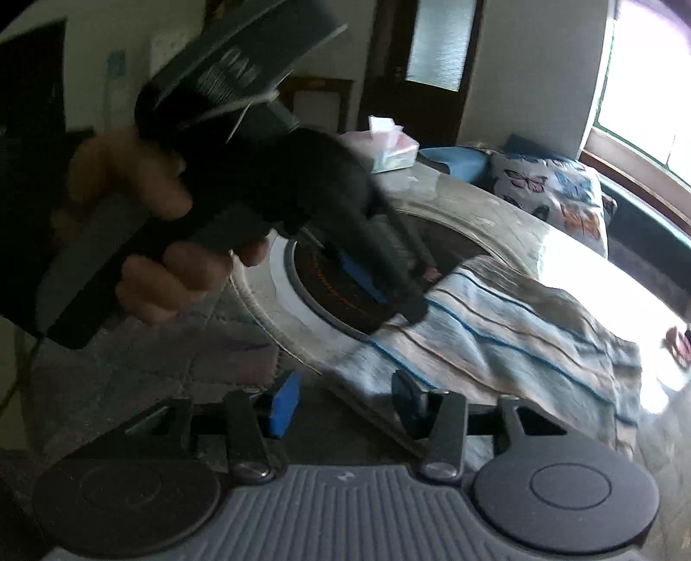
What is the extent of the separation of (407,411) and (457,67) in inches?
86.87

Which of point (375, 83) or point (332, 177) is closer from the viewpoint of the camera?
point (332, 177)

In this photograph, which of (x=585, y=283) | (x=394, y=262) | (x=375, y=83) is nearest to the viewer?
(x=394, y=262)

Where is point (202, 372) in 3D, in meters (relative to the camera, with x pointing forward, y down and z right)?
(0.181, 0.045, -0.088)

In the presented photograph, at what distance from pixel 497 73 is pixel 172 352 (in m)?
2.050

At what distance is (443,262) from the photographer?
1.082 feet

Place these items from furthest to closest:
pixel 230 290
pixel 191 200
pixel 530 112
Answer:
pixel 530 112 > pixel 230 290 > pixel 191 200

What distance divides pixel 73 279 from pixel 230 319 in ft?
0.404

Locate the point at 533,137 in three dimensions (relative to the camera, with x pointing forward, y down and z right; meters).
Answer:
(1.409, -0.908, 1.057)

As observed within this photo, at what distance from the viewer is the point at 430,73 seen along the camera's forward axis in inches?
67.36

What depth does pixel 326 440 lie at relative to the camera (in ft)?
0.542

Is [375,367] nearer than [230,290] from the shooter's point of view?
Yes

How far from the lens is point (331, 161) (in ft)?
0.366

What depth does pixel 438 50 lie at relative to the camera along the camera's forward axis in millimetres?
1585

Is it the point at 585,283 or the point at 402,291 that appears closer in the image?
the point at 402,291

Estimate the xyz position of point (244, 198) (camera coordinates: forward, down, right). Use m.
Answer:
(0.113, -0.038, -0.038)

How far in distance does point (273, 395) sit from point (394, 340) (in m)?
0.124

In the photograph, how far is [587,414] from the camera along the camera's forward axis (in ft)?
0.540

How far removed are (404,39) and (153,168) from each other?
8.289 feet

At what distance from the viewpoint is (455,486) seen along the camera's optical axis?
0.052 metres

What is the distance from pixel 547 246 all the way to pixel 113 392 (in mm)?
555

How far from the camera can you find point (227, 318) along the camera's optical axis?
22.2 centimetres

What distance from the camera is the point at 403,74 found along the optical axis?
189.7 cm
